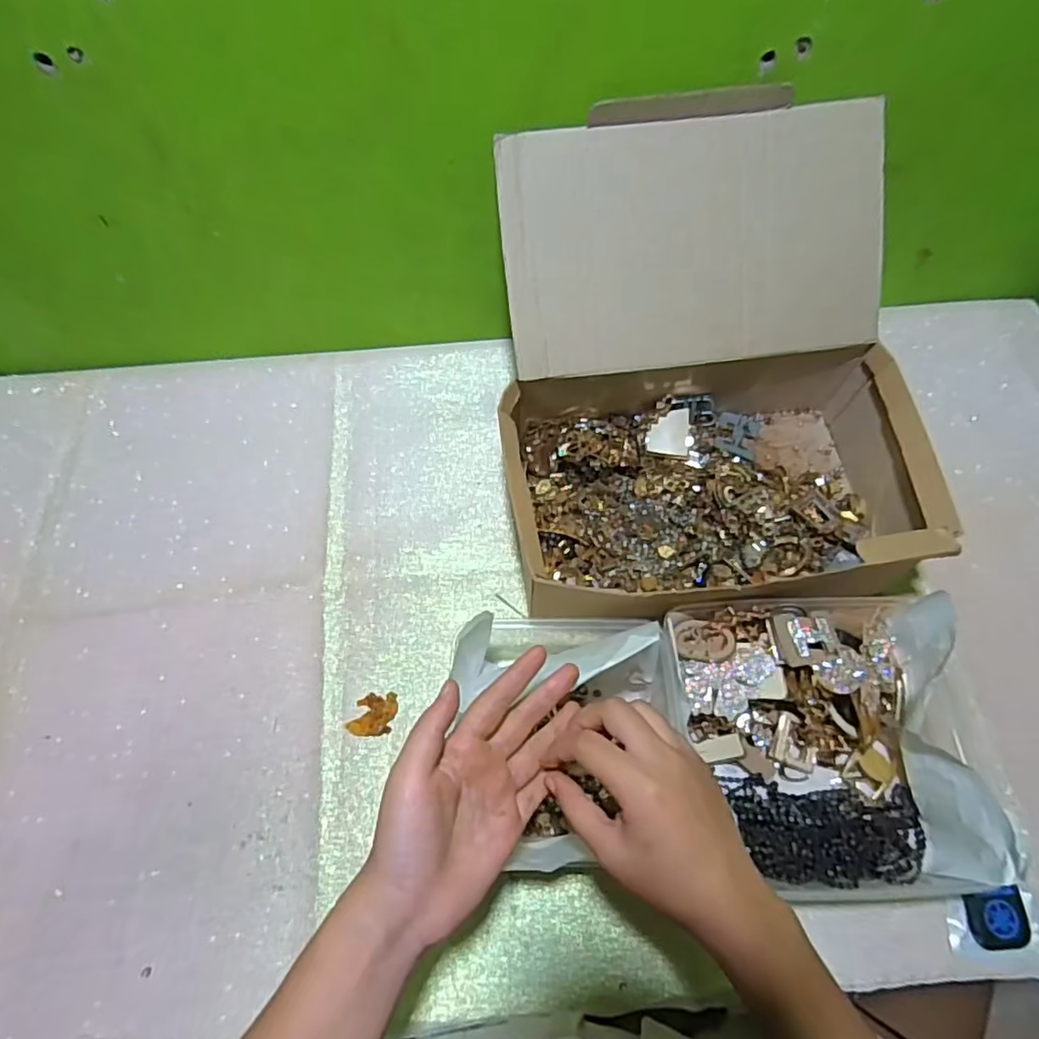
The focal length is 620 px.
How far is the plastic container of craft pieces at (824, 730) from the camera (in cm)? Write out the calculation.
Edge pixels: (667, 618), (1021, 876)
Real span ≈ 32.1 cm
Apparent span = sqrt((1021 - 667)^2 + (876 - 618)^2) = 438 px
Depth = focal length * real span / apparent span = 620 * 32.1 / 438 = 45.4 cm
